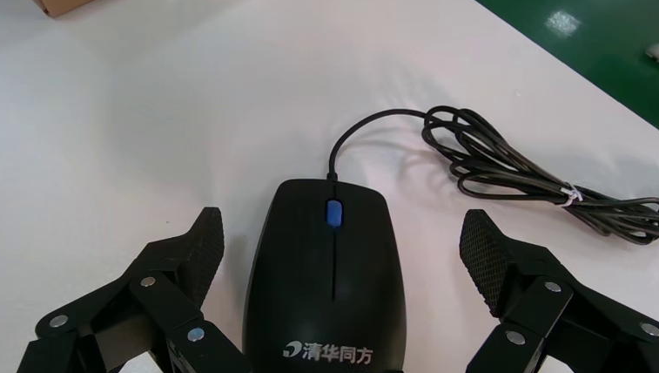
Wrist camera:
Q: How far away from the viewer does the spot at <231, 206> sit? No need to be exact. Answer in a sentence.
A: The depth of the spot at <231, 206> is 19 centimetres.
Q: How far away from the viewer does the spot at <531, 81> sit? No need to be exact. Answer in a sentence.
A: The depth of the spot at <531, 81> is 28 centimetres.
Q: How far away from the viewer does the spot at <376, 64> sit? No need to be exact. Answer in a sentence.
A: The depth of the spot at <376, 64> is 26 centimetres.
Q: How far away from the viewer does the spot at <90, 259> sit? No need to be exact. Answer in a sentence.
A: The depth of the spot at <90, 259> is 16 centimetres.
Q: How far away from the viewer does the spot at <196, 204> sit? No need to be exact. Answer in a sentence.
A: The depth of the spot at <196, 204> is 19 centimetres.
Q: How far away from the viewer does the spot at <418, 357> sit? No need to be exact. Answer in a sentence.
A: The depth of the spot at <418, 357> is 17 centimetres.
